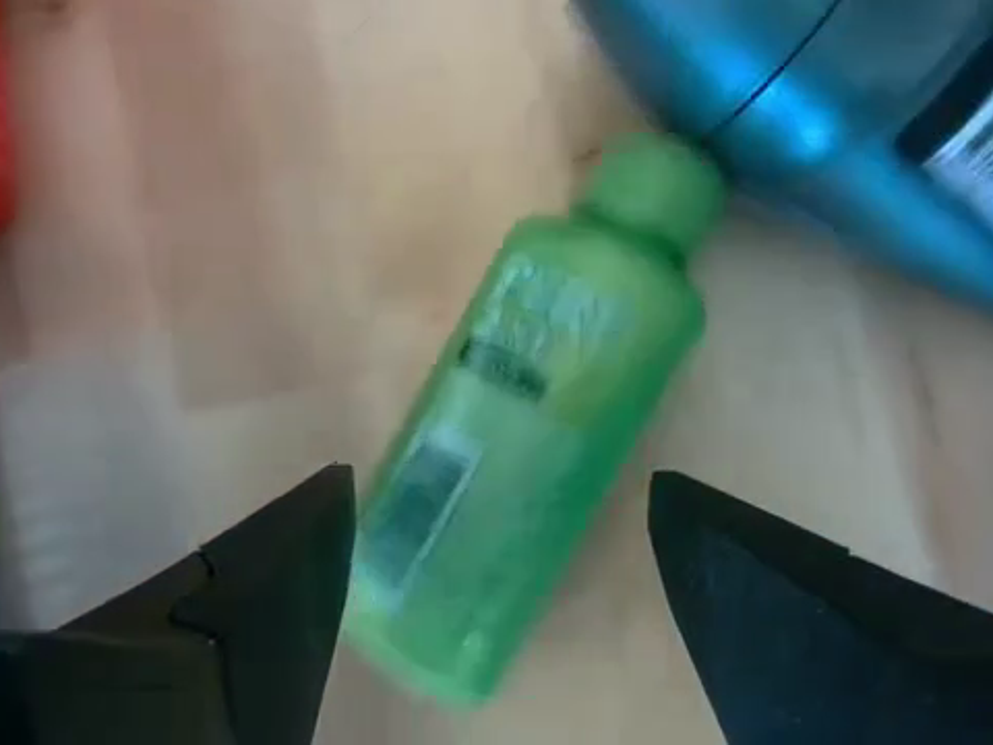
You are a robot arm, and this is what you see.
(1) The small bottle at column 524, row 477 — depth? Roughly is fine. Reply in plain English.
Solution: Seen from the camera, the small bottle lies at a depth of 12 centimetres.
